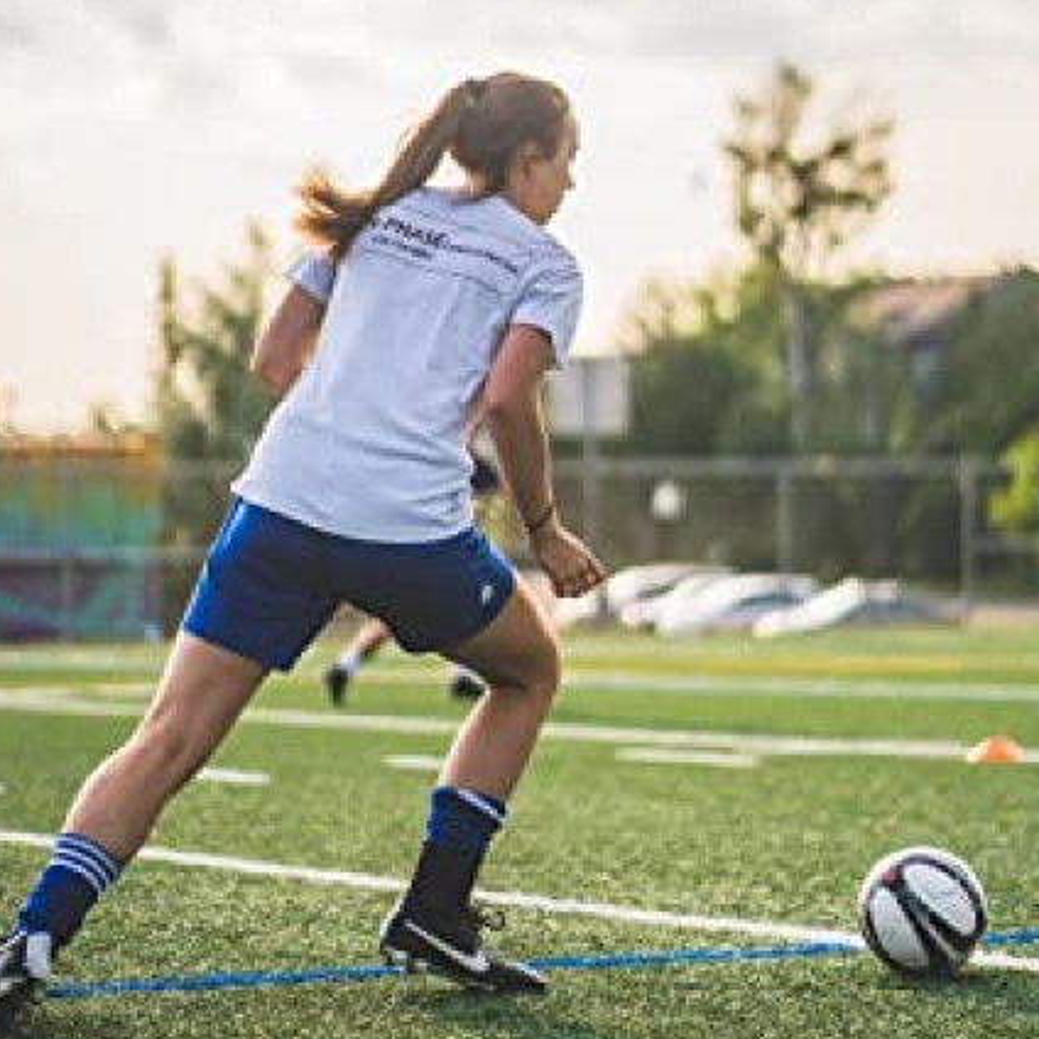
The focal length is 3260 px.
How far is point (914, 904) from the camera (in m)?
6.64
